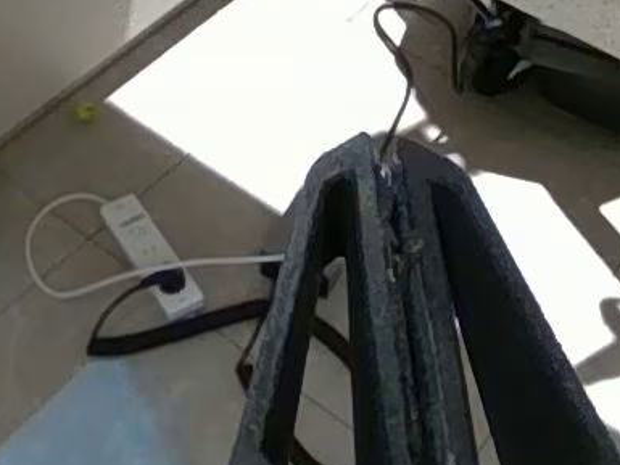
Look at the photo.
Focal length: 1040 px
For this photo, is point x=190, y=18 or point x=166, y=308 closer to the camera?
point x=166, y=308
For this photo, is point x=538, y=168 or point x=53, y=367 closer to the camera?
point x=53, y=367
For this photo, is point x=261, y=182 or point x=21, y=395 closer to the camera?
point x=21, y=395
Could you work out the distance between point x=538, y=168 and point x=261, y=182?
41 cm
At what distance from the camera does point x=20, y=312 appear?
140 cm
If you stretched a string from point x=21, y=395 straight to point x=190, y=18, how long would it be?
72 cm
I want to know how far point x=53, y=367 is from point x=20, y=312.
10 cm
